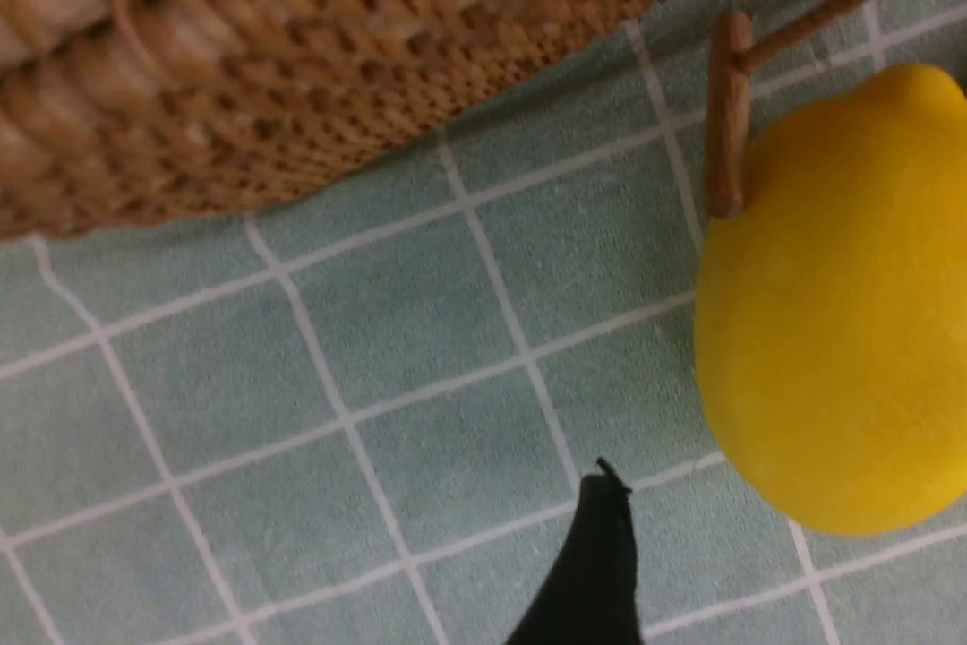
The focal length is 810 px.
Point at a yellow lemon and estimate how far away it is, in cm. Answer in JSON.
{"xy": [879, 274], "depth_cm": 13.3}
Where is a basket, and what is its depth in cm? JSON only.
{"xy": [171, 108], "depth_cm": 9.0}
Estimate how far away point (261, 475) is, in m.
0.202
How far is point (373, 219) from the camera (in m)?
0.189
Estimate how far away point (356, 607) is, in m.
0.209
